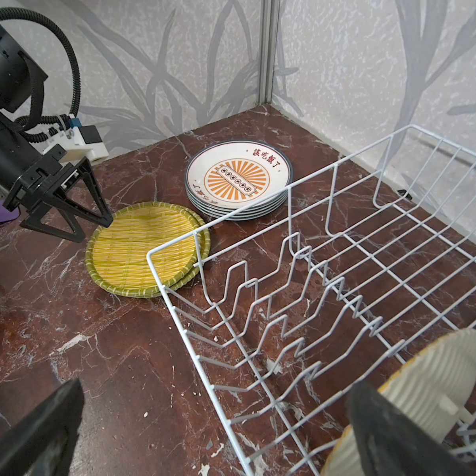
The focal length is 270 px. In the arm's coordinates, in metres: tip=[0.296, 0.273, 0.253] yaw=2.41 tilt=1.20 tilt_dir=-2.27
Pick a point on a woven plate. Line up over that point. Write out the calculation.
Woven plate: at (148, 223)
Where the gripper would land: (230, 462)
Error right in the picture ≈ -0.131 m
Error up in the picture ≈ 0.303 m
Picture right, in the arm's axes = (cos(yaw), sin(yaw)) = (cos(2.41), sin(2.41)) = (-0.744, 0.668)
Picture up, in the arm's axes = (-sin(yaw), cos(yaw)) = (-0.668, -0.744)
Move = error right × picture right + error up × picture up = -0.131 × (-0.744, 0.668) + 0.303 × (-0.668, -0.744) = (-0.105, -0.313) m
New position = tip + move = (0.296, 0.273) + (-0.105, -0.313) = (0.191, -0.040) m
Distance to move = √((-0.105)² + (-0.313)²) = 0.330 m
Already lined up (within 0.02 m)? 0.330 ≥ 0.02, so no
